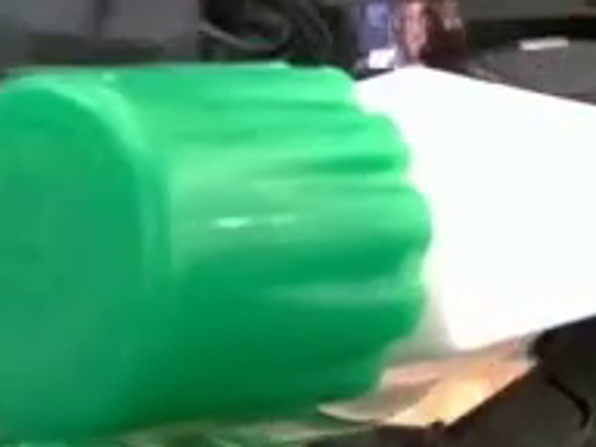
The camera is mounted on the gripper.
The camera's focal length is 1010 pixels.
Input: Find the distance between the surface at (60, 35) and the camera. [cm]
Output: 31.1 cm
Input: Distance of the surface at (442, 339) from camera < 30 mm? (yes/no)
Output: no
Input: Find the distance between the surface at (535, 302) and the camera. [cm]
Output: 8.0 cm
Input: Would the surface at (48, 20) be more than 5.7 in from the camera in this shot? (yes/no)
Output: yes
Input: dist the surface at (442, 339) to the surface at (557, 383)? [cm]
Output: 1.0 cm
